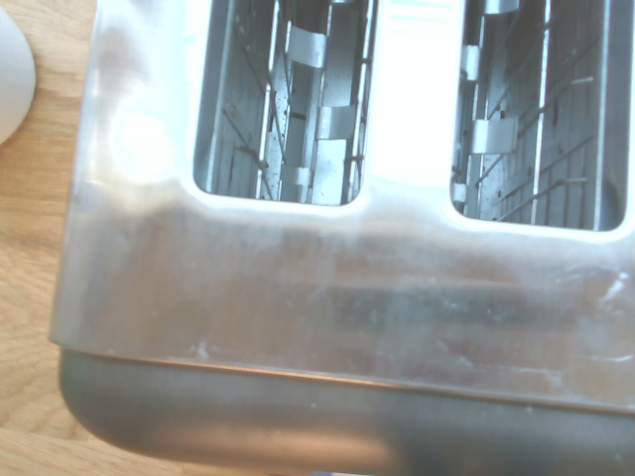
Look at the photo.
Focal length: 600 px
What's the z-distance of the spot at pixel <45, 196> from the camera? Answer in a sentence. It's roughly 37 centimeters from the lens.
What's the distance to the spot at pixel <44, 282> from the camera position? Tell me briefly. About 37 centimeters.
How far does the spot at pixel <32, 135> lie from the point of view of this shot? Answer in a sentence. The spot at pixel <32, 135> sits about 38 centimeters away.
